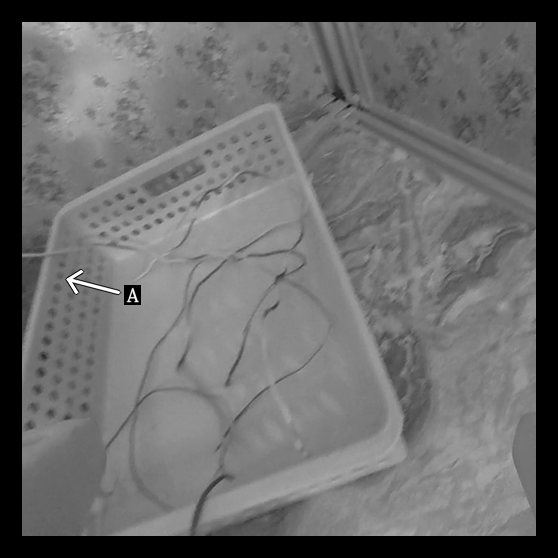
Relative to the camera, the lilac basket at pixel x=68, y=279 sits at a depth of 39.4 centimetres.
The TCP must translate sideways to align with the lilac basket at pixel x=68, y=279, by 22.4 centimetres left.
